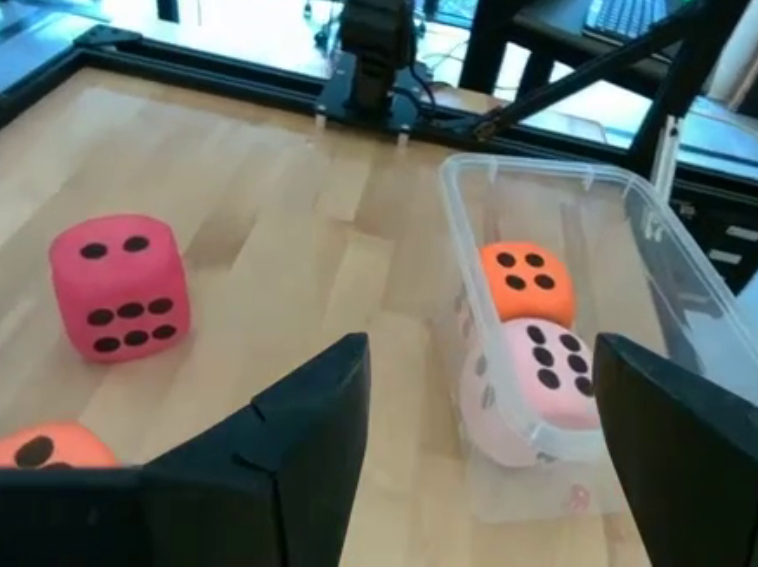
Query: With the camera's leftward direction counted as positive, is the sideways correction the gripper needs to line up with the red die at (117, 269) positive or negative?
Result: Positive.
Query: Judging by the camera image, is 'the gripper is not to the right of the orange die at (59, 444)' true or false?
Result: False.
